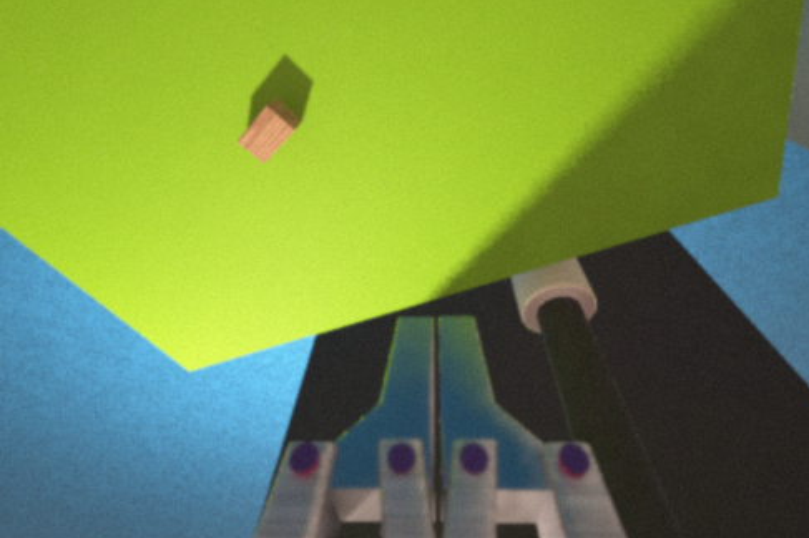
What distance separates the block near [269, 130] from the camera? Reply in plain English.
32.6 cm from the camera.
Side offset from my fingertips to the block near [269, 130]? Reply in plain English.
My estimate is 14.0 cm left.
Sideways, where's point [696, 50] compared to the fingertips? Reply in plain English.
Estimate: 21.4 cm right.
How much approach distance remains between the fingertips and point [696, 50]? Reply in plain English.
That'd be 28.2 cm.
